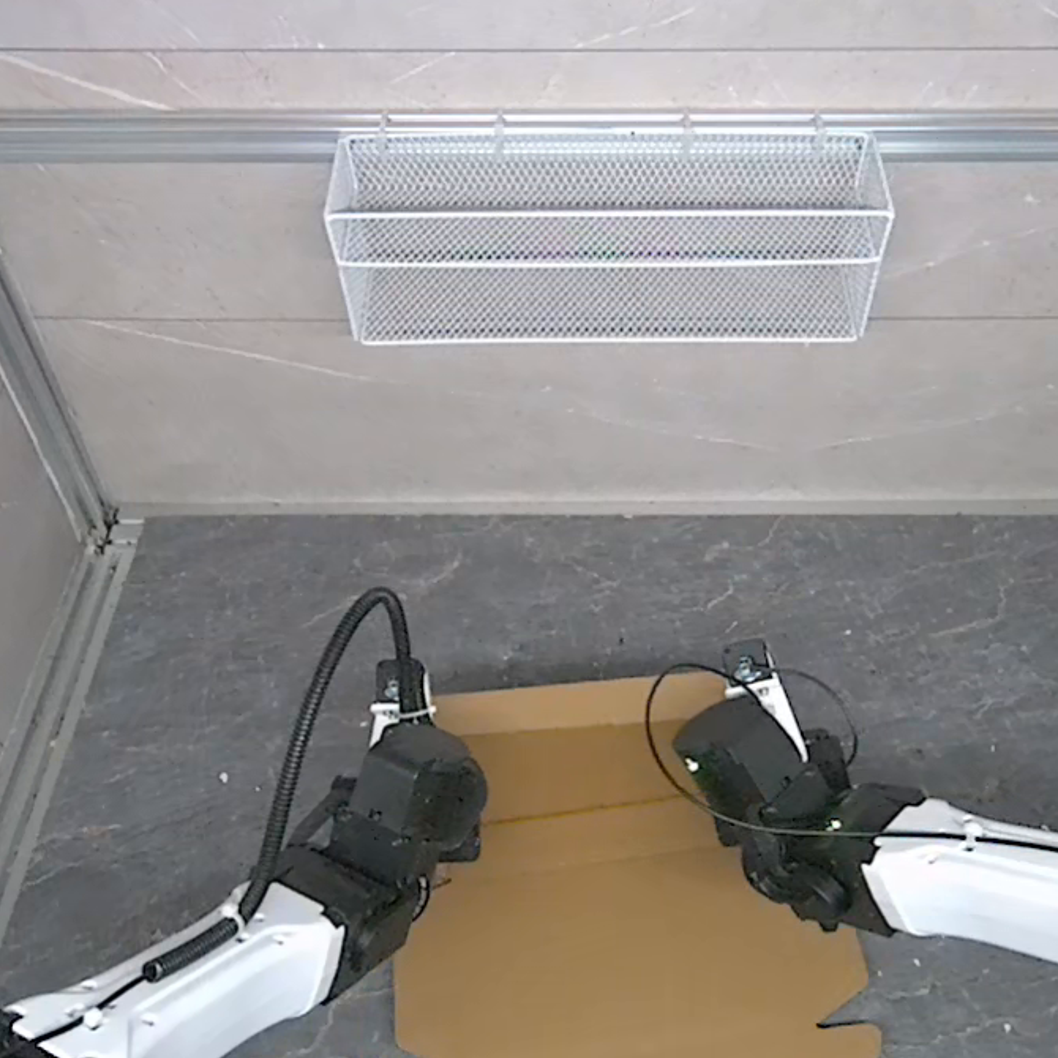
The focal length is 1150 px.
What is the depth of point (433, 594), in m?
1.165
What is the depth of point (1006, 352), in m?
1.131
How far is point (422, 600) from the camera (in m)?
1.158
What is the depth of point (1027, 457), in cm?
123.0
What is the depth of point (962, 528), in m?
1.231
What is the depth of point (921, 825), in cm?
64.1
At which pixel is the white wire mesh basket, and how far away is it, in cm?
(499, 234), 91.9 cm
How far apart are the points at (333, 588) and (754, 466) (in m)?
0.461
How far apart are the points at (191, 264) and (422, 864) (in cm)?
63.9
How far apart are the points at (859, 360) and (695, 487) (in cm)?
22.0
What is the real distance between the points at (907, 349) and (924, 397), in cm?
6.3
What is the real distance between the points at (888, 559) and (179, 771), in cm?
72.5
